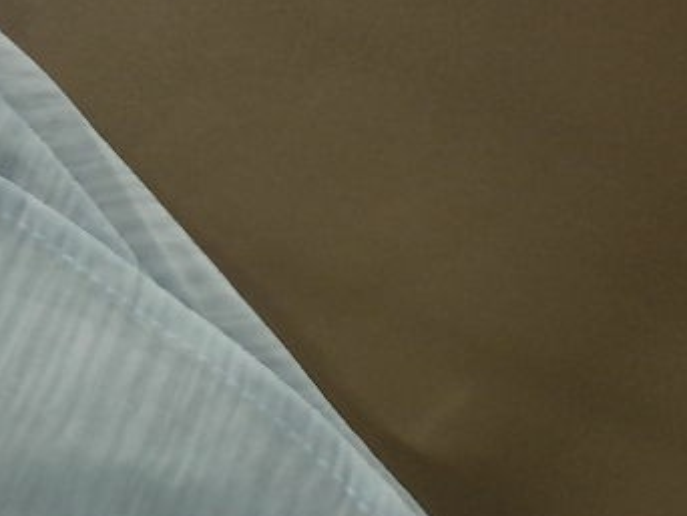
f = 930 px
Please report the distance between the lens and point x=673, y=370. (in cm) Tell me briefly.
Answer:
Along the camera's viewing axis, point x=673, y=370 is 17.4 cm out.
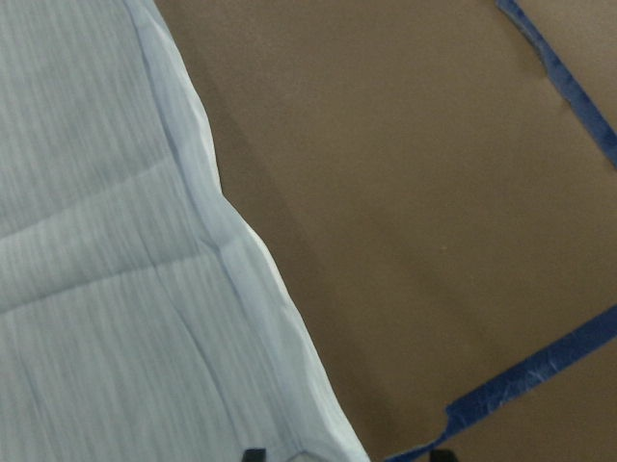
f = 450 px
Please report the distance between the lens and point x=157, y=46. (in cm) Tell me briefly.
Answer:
Along the camera's viewing axis, point x=157, y=46 is 20.1 cm out.
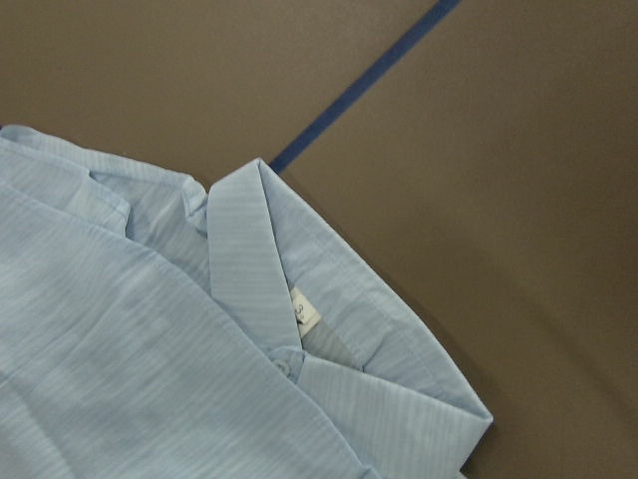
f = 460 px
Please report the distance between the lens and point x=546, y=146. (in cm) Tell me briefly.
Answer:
Along the camera's viewing axis, point x=546, y=146 is 24.8 cm out.
